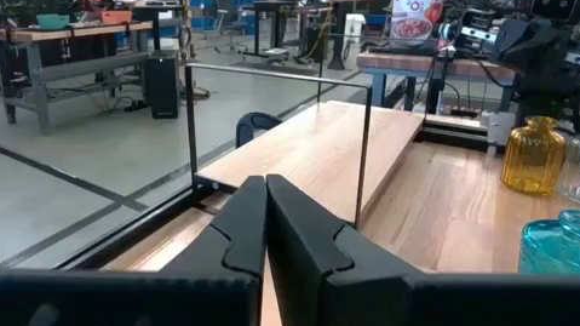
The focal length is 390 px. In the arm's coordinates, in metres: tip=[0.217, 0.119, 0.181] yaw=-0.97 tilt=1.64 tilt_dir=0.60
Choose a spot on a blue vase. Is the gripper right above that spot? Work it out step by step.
Blue vase: pixel (570, 242)
Where the gripper would land: below the image
Gap right in the image ≈ 0.234 m
Gap up in the image ≈ 0.152 m
Image right, in the arm's axes = (cos(yaw), sin(yaw)) = (cos(-0.97), sin(-0.97)) = (0.565, -0.825)
Image up, in the arm's axes = (-sin(yaw), cos(yaw)) = (0.825, 0.565)
Move = gap right × image right + gap up × image up = 0.234 × (0.565, -0.825) + 0.152 × (0.825, 0.565) = (0.258, -0.107) m
New position = tip + move = (0.217, 0.119) + (0.258, -0.107) = (0.475, 0.012) m
Length of the move = √(0.258² + (-0.107)²) = 0.279 m
Lined up (within 0.02 m)? 0.279 ≥ 0.02, so no
